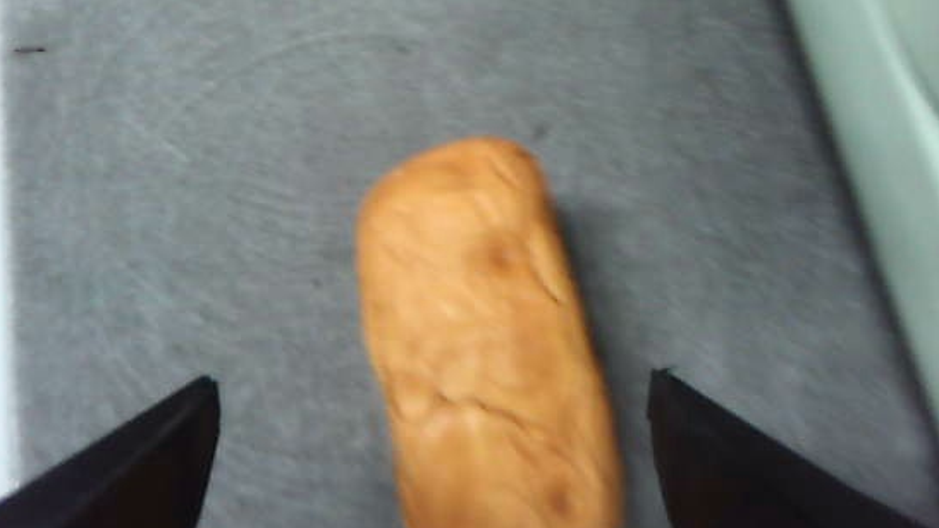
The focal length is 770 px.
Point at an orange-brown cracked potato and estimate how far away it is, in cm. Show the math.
Pixel: (509, 473)
Edges: (383, 390), (588, 346)
Size in pixels = sqrt((588 - 383)^2 + (390 - 346)^2) = 210 px
Physical size ≈ 4.2 cm
Distance from the camera = focal length * physical size / size in pixels = 770 * 4.2 / 210 = 15.4 cm
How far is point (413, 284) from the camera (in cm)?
15.7
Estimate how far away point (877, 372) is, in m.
0.20
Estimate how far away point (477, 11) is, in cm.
22.9
